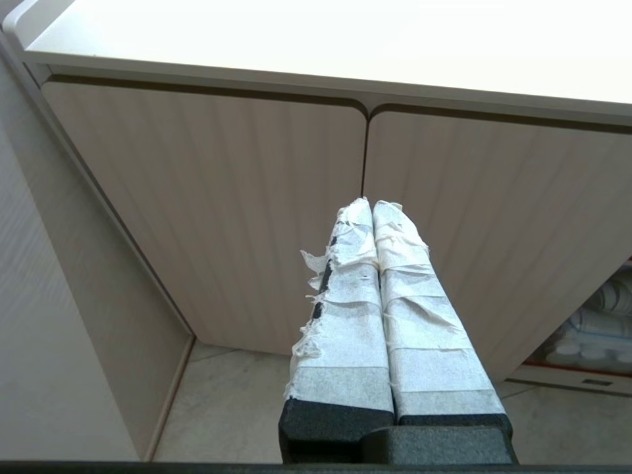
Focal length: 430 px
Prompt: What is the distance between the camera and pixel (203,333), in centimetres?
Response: 116.8 centimetres

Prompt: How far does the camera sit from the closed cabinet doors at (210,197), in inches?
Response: 26.6 inches

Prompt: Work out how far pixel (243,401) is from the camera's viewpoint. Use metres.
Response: 1.177 metres

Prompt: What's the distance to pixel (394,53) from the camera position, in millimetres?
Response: 496 millimetres

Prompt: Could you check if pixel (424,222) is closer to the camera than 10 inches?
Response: no

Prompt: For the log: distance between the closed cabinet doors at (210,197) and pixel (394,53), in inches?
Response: 13.6 inches

